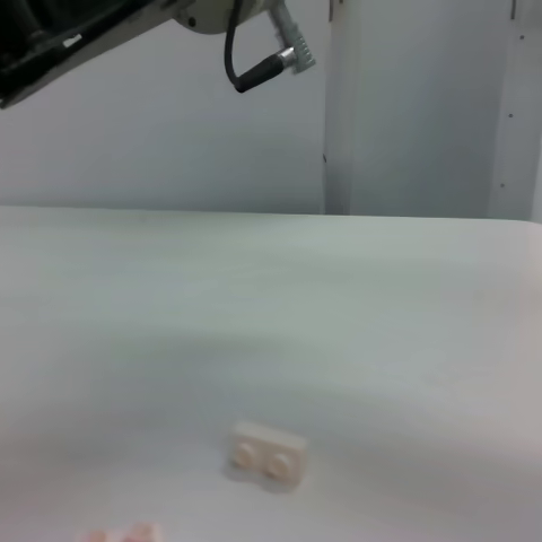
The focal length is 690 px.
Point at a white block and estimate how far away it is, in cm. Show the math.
Location: (269, 449)
Edges: (230, 442), (305, 463)
Apparent span = sqrt((305 - 230)^2 + (463 - 442)^2) = 78 px
Actual span ≈ 3.4 cm
Depth = focal length * actual span / apparent span = 690 * 3.4 / 78 = 30.1 cm
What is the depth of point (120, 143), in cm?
71.1
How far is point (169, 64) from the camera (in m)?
0.68
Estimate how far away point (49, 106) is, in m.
0.71
